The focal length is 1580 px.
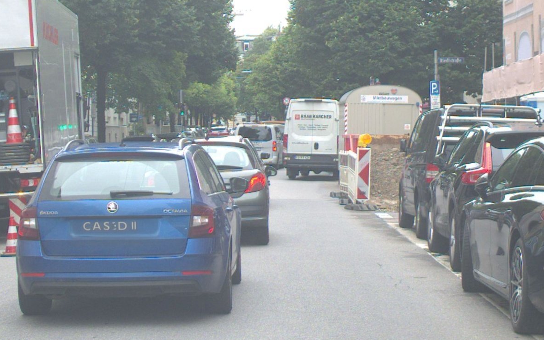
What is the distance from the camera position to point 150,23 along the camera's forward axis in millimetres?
46418

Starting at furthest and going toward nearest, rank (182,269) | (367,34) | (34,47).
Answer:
1. (367,34)
2. (34,47)
3. (182,269)

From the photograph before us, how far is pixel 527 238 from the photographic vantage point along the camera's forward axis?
40.3 feet

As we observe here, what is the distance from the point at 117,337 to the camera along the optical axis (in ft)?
38.5

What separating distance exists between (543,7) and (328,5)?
13.0 m

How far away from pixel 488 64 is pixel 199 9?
1139 cm

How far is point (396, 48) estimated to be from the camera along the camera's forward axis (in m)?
55.8

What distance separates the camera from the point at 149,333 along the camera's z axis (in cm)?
1204

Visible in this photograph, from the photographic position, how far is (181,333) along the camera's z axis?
1193 cm

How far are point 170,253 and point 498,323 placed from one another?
2.81 m

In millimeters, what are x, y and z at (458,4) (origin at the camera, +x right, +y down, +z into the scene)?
(6772, -5980, 57660)

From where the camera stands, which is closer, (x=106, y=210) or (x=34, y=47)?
(x=106, y=210)

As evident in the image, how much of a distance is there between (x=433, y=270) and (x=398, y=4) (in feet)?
130

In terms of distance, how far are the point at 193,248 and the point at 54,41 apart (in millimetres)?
12621

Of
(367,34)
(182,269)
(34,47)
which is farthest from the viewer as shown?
(367,34)

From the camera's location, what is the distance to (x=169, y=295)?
12090 mm

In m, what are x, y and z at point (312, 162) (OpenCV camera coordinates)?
(1.34, -0.25, 51.55)

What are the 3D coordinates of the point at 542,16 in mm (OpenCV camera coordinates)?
(7879, -4428, 46231)

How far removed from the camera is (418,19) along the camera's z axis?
185ft

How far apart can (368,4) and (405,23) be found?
4.89ft

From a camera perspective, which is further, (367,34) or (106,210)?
(367,34)

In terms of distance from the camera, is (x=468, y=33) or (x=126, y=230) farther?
(x=468, y=33)

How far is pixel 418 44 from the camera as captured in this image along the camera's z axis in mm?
56472
